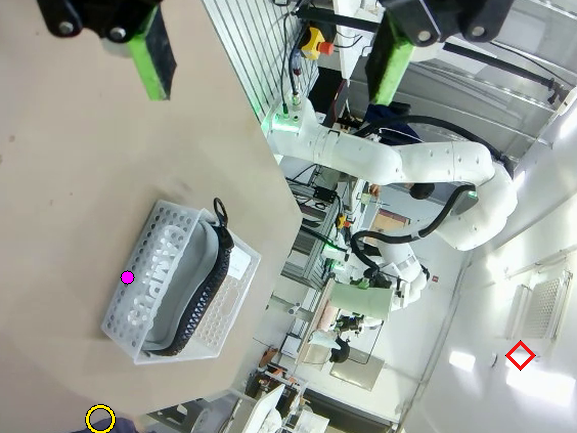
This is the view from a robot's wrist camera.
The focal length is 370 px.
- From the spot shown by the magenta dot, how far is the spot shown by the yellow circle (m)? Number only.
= 0.26
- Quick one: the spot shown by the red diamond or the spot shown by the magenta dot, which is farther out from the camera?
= spot shown by the red diamond
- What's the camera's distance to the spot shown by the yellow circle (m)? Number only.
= 0.47
